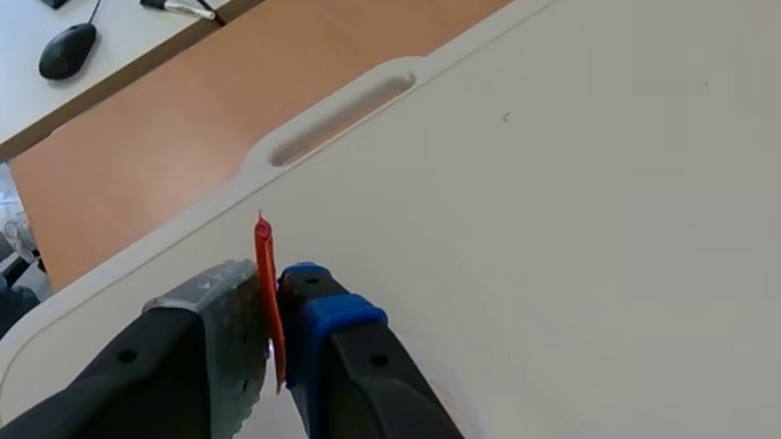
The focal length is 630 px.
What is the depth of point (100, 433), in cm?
7.5
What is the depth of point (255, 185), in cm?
36.8
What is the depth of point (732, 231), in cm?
28.5
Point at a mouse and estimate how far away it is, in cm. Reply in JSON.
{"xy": [64, 52], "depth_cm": 82.8}
